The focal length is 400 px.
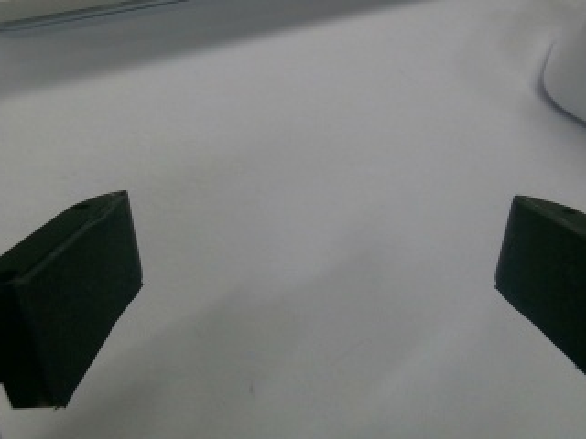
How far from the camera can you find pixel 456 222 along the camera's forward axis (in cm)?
17.7

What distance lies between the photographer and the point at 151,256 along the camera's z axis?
0.463 ft

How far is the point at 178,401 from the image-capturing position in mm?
118

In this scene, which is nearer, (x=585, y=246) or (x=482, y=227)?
(x=585, y=246)

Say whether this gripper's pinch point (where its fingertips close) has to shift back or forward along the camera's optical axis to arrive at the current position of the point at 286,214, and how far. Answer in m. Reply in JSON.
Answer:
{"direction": "forward", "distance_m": 0.050}

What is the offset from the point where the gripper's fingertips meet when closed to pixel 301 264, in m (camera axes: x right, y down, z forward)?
(-0.006, 0.015, 0.039)

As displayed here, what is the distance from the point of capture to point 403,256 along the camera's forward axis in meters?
0.162

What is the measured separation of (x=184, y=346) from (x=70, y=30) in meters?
0.172

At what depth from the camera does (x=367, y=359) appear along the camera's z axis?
13.6 centimetres

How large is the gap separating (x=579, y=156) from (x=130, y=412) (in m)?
0.252

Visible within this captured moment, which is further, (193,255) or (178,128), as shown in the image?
(178,128)

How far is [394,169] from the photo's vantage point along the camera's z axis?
18.8 cm

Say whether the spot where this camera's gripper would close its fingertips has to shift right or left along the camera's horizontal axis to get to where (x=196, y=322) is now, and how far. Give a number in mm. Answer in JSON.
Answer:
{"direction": "left", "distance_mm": 41}

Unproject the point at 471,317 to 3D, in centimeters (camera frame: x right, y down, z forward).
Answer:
(6.9, 3.8, 15.2)

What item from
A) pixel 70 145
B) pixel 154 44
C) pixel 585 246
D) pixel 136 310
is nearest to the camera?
pixel 585 246

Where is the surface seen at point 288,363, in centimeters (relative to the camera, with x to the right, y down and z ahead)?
(-0.2, 4.7, 13.0)

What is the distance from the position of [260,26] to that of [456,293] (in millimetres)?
181

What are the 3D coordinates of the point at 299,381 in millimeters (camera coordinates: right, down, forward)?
(2, 52, 128)

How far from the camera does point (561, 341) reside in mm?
79

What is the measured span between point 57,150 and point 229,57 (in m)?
0.099

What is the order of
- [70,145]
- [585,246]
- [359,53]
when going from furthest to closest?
[359,53] > [70,145] > [585,246]

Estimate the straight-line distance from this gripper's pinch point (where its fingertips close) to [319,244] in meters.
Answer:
0.046

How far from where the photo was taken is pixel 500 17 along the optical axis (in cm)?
29.7

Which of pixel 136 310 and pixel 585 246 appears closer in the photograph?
pixel 585 246

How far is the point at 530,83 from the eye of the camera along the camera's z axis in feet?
0.837

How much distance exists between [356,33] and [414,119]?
0.076 m
